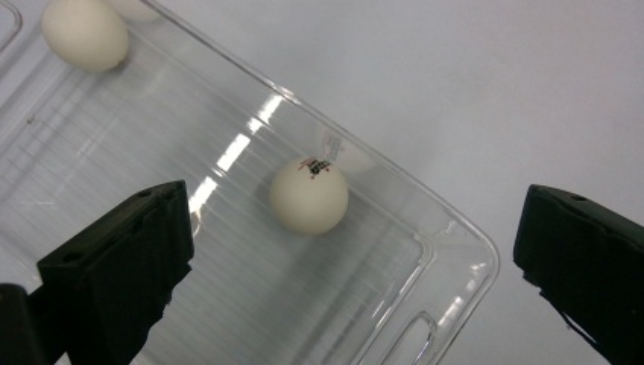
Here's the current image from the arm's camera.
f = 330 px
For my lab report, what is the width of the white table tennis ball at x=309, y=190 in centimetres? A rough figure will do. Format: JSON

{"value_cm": 4}

